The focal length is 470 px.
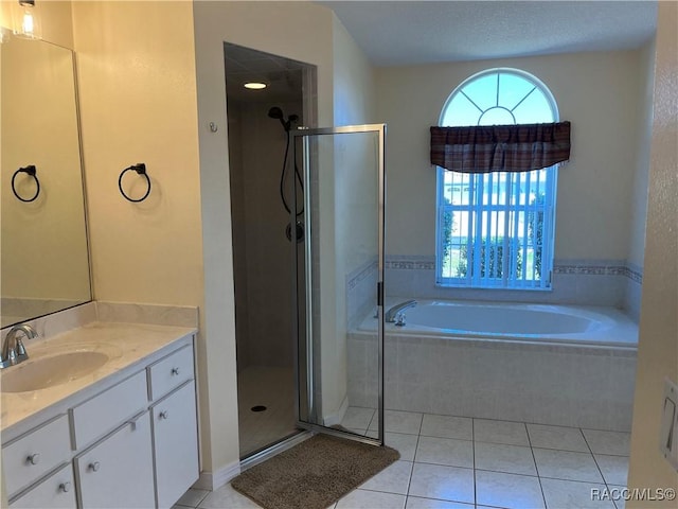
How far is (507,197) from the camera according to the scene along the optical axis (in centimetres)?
403

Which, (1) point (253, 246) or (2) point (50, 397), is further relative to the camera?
(1) point (253, 246)

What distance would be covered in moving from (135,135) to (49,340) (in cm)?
102

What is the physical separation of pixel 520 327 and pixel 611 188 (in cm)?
136

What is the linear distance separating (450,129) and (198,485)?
128 inches

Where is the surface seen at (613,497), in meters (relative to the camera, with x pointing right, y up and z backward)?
(1.36, -1.20, -2.32)

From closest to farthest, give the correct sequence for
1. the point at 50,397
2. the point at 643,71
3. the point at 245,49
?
the point at 50,397
the point at 245,49
the point at 643,71

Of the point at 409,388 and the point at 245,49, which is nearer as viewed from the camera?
the point at 245,49

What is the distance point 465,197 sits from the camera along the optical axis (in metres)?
4.15

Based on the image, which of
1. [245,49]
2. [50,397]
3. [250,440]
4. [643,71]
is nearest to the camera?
[50,397]

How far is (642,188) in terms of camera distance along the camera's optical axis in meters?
3.56

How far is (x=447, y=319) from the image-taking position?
4.11 meters

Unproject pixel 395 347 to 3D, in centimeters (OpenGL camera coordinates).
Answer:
(40, -65, -328)

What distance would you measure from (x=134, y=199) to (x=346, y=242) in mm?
1329

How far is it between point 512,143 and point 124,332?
3.25 m

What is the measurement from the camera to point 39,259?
2125mm

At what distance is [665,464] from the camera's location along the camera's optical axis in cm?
77

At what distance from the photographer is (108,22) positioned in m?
2.22

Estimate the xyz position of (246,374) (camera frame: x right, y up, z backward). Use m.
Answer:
(-0.79, -1.02, -3.99)

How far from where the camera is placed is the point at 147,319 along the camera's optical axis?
7.70 feet

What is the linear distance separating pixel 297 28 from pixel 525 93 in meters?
2.28

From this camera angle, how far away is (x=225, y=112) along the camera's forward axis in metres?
2.33

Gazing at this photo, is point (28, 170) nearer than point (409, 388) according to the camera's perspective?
Yes
